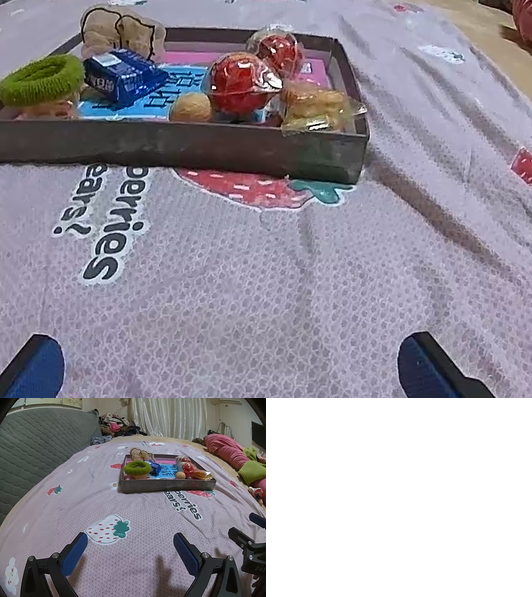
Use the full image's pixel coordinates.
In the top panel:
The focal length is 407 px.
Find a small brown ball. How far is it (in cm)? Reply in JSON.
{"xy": [191, 107], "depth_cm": 28.2}
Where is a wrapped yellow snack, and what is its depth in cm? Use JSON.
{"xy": [314, 107], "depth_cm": 26.0}
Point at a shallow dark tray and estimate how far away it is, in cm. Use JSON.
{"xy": [165, 148], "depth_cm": 26.6}
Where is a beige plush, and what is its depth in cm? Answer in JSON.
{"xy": [122, 27], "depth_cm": 38.7}
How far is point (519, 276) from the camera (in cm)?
18.1
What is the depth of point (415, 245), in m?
0.205
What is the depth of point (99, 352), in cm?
15.0
